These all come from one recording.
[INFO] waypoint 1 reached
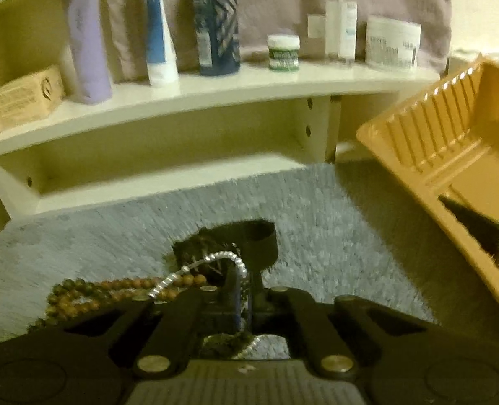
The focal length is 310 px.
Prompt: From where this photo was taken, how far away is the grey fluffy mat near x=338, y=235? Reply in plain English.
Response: The grey fluffy mat near x=338, y=235 sits about 0.232 m away.

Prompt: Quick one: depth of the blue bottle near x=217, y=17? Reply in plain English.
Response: Approximately 0.229 m.

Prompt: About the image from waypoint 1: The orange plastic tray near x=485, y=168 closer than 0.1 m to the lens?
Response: No.

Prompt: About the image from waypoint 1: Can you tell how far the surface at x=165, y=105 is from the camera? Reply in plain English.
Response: 0.228 m from the camera.

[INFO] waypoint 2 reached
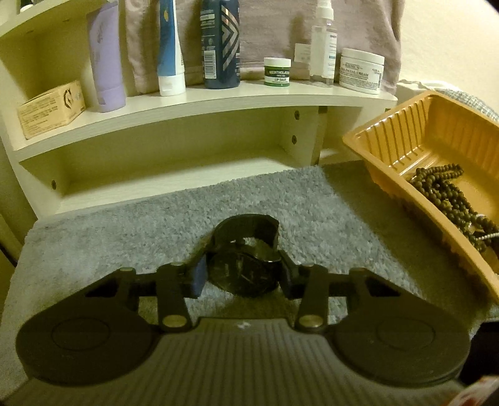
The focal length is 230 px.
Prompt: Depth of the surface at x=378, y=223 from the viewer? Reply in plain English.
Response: That's 0.190 m.

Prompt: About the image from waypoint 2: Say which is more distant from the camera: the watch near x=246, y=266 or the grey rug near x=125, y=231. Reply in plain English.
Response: The grey rug is the more distant one.

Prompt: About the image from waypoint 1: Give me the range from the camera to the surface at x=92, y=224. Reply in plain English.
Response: Close to 0.248 m.

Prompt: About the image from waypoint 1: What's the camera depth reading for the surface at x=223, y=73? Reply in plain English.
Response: About 0.262 m from the camera.

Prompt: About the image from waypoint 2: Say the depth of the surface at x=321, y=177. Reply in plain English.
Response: 0.246 m or so.

